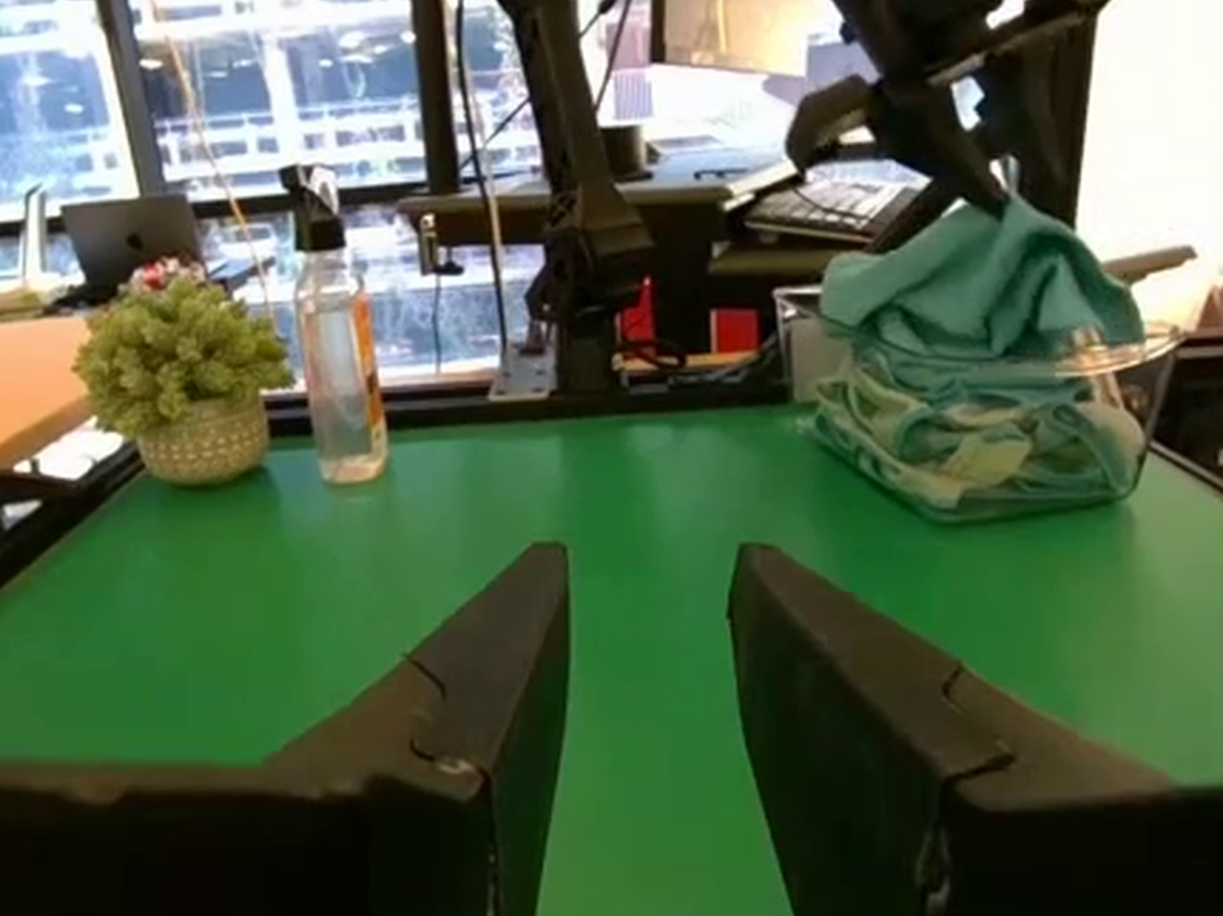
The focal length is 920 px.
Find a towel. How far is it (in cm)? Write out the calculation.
Location: (991, 436)
Opposite edges: (969, 207), (977, 517)
Size in the image = √((977 - 969)² + (517 - 207)²) = 310 px
Real size ≈ 17.3 cm
Distance = focal length · real size / size in the image = 920 · 17.3 / 310 = 51.3 cm
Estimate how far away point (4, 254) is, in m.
3.50
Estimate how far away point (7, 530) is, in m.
0.59
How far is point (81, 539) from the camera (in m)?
0.61
